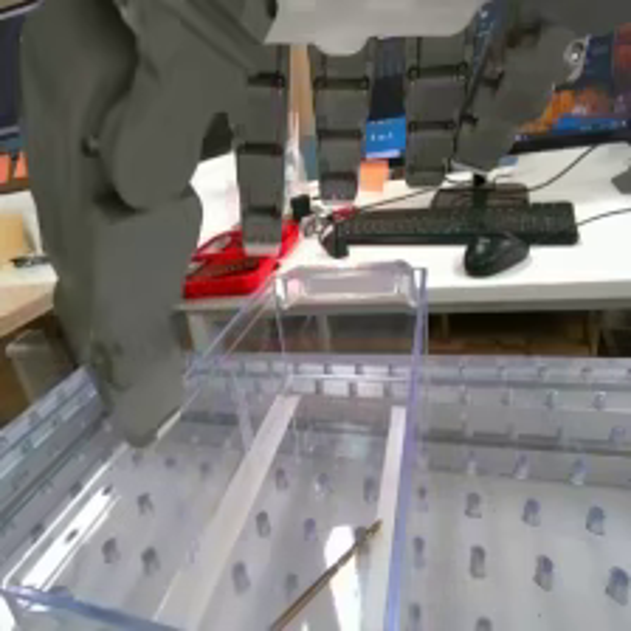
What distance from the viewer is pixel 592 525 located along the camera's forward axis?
0.544 ft

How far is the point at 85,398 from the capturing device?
12.22 inches

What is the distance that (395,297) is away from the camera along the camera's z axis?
247 mm

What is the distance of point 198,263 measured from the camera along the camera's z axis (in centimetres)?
77.2

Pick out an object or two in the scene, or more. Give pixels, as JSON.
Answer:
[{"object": "clear container", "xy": [418, 325]}]

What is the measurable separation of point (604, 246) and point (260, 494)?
60.1 centimetres

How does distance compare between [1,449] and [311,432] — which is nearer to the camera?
[311,432]

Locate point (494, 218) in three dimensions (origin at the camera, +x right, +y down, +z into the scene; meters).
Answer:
(0.323, -0.133, 0.711)

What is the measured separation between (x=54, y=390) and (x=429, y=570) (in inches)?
12.66

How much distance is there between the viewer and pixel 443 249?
2.191ft

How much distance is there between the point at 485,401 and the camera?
0.791 feet

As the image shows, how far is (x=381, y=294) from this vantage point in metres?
0.251

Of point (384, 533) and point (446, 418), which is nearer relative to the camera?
point (384, 533)

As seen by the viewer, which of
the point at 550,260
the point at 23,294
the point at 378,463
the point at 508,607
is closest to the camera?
the point at 508,607

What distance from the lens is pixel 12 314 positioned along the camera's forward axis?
2.105 feet

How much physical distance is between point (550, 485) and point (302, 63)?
2608 millimetres

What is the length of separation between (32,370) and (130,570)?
1.589 metres

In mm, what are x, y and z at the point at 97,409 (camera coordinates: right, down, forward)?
(-178, 58, 306)
